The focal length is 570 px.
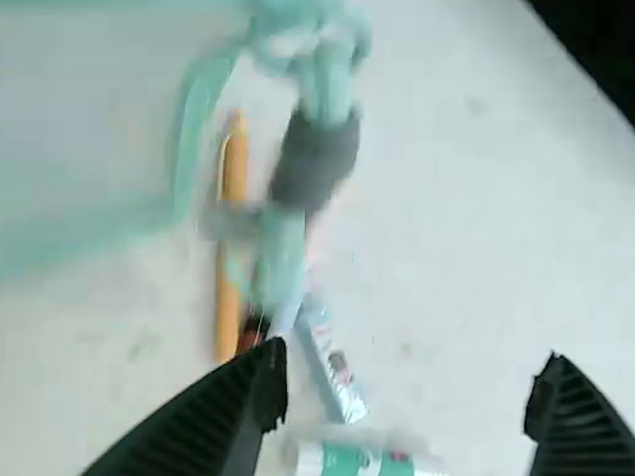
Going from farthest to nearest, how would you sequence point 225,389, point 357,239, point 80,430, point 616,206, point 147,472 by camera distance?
point 616,206
point 357,239
point 80,430
point 225,389
point 147,472

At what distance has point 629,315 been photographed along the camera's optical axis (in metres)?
0.37

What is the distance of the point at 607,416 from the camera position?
9.9 cm

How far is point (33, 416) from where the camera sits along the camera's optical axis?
0.812ft

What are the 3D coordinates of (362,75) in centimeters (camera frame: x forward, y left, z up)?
(35.8, -2.8, 9.9)

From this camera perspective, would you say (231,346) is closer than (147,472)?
No

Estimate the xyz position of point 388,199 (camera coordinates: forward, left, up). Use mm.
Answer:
(337, -41, 22)

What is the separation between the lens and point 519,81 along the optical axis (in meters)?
0.40

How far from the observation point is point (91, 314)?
266 mm

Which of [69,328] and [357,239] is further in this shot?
[357,239]

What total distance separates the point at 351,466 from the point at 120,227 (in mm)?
161

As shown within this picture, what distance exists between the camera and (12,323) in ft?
0.84

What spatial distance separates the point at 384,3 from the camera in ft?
1.25

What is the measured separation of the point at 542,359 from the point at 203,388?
0.922 feet

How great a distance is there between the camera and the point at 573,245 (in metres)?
0.37

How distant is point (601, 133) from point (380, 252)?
0.20m

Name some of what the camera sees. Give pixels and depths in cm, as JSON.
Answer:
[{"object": "small green-and-white tube", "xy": [362, 465], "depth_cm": 27.6}, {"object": "pale blue oblong box", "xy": [330, 369], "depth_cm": 28.2}, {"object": "long orange pen", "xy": [228, 312], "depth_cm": 28.3}]

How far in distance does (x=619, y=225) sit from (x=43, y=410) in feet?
1.19
